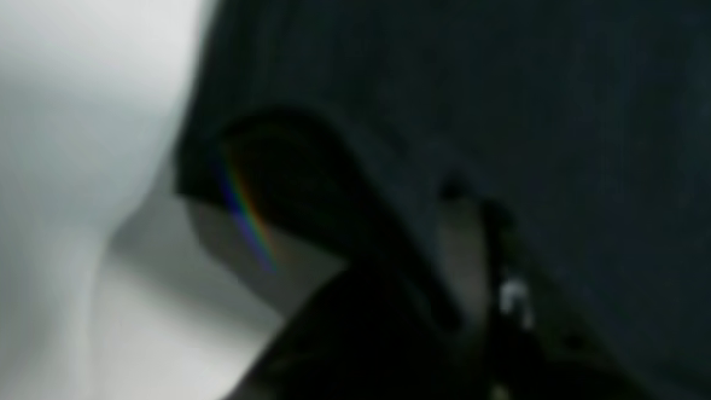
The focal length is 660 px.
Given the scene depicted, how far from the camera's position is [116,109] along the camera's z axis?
186mm

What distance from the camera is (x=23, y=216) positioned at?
0.18 meters

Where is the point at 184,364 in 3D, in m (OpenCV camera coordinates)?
(-0.043, 0.043, 0.173)

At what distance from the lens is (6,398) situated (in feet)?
0.55

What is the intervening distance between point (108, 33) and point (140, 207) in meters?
0.05

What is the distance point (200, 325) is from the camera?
0.577ft

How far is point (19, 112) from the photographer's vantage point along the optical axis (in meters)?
0.18

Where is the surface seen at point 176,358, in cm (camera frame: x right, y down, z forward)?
(-4.5, 4.1, 17.4)

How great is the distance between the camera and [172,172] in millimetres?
184

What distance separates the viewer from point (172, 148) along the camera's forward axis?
7.31 inches

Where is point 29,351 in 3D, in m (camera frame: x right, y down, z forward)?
(-0.079, 0.038, 0.171)

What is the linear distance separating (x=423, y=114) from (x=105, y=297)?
0.318 feet

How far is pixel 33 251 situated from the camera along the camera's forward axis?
0.18 metres

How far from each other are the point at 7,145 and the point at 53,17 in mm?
36

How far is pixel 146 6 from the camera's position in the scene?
0.19 metres
